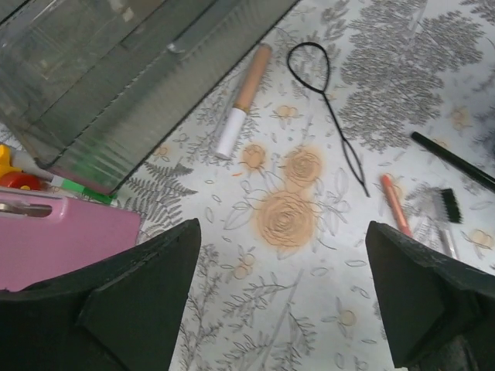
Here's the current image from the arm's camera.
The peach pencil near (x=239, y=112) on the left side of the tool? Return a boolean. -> true
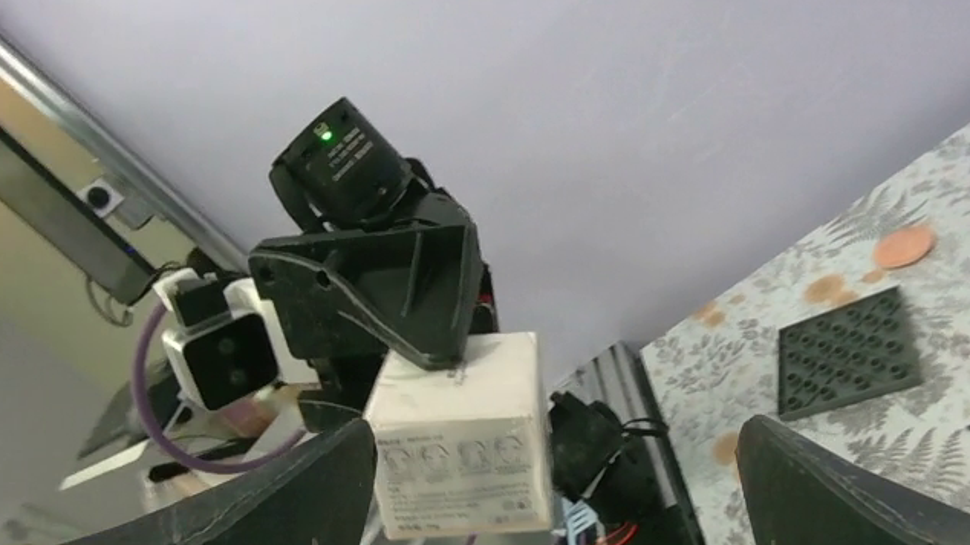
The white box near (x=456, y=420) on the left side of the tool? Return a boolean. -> true
